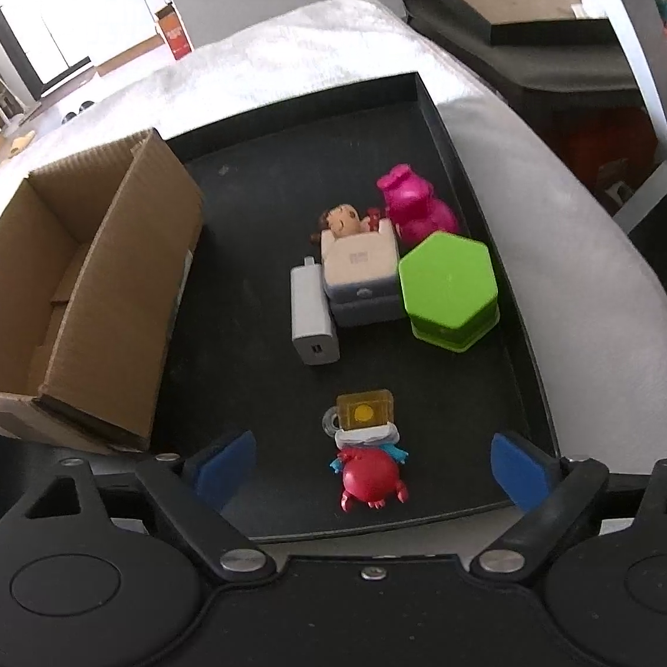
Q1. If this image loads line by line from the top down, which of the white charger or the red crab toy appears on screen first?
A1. The white charger.

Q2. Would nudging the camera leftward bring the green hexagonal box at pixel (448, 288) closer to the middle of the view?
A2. No.

